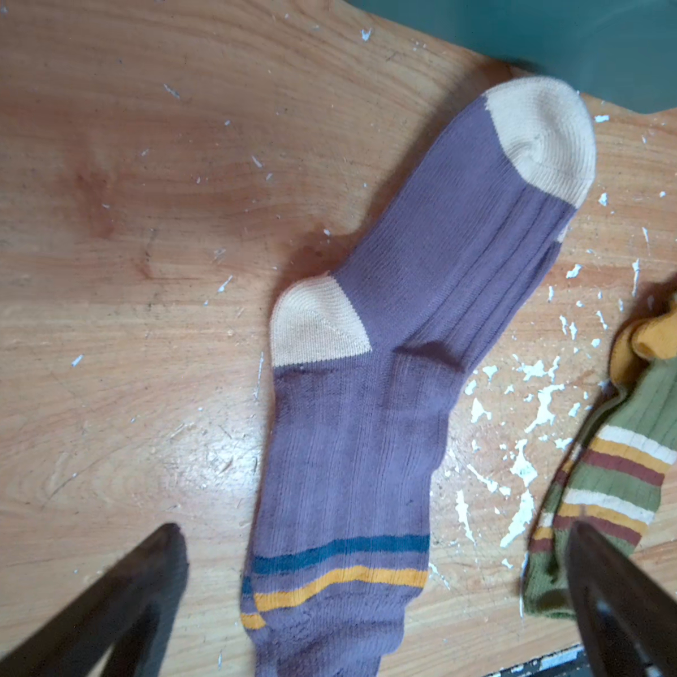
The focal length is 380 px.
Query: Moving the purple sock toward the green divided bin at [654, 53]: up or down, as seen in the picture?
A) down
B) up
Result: B
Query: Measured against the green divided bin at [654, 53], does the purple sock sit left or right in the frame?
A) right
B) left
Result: B
